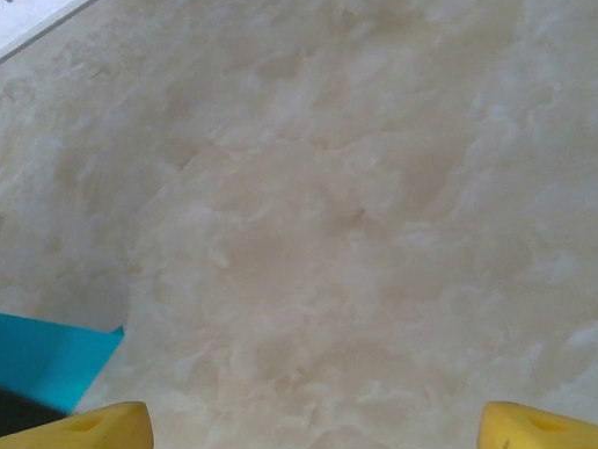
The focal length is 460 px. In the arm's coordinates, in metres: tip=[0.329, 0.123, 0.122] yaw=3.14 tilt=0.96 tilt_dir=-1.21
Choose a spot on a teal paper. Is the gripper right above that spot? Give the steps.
Teal paper: at (43, 361)
Where the gripper would land: (440, 440)
Offset right in the picture ≈ -0.220 m
Offset up in the picture ≈ 0.047 m
Picture right, in the arm's axes = (cos(yaw), sin(yaw)) = (cos(3.14), sin(3.14)) = (-1.000, 0.002)
Picture up, in the arm's axes = (-sin(yaw), cos(yaw)) = (-0.002, -1.000)
Move = offset right × picture right + offset up × picture up = -0.220 × (-1.000, 0.002) + 0.047 × (-0.002, -1.000) = (0.220, -0.047) m
New position = tip + move = (0.329, 0.123) + (0.220, -0.047) = (0.549, 0.076) m
Length of the move = √(0.220² + (-0.047)²) = 0.225 m
Lined up (within 0.02 m)? 0.225 ≥ 0.02, so no
